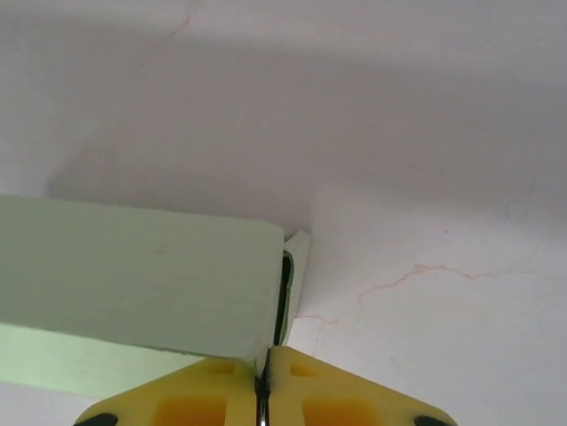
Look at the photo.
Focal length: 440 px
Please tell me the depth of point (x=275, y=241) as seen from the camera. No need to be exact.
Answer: Approximately 0.10 meters.
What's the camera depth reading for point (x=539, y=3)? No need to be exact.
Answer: Approximately 0.19 meters.
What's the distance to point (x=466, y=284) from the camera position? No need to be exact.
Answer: Approximately 0.19 meters.
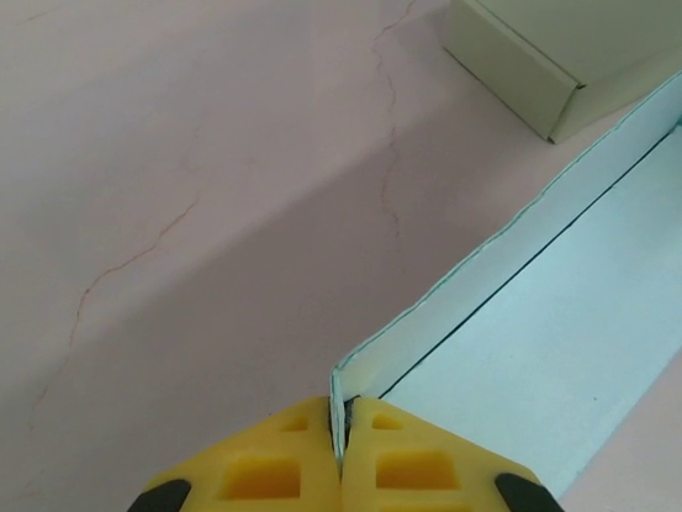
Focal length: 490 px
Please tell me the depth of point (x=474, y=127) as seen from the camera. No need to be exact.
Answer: Approximately 0.29 meters.
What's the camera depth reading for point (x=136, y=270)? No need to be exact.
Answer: Approximately 0.24 meters.
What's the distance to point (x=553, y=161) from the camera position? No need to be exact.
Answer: Approximately 0.28 meters.
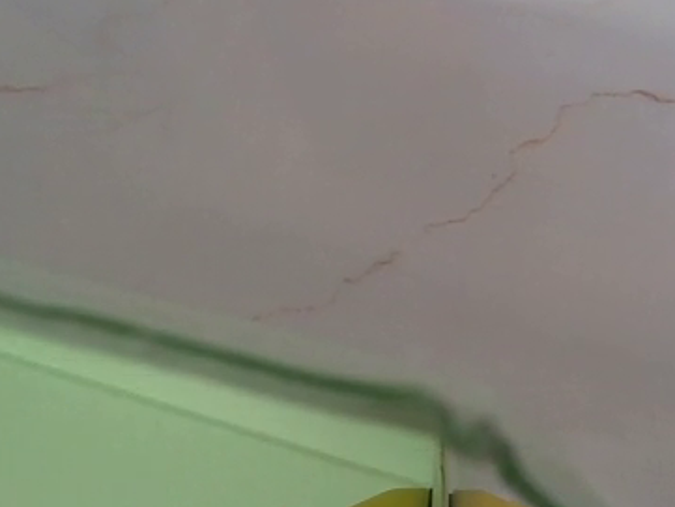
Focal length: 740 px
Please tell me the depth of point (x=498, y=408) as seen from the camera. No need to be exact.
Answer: Approximately 0.19 meters.
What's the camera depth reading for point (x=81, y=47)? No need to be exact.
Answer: Approximately 0.25 meters.
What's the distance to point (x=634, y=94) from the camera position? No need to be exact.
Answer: Approximately 0.22 meters.
